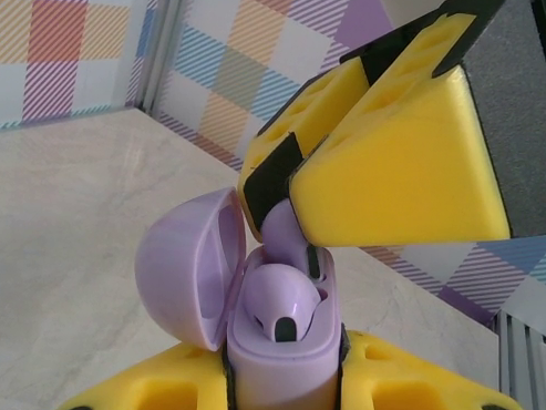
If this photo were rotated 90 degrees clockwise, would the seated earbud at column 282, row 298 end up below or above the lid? below
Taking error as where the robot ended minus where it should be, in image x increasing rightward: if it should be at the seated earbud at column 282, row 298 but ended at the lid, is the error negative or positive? negative
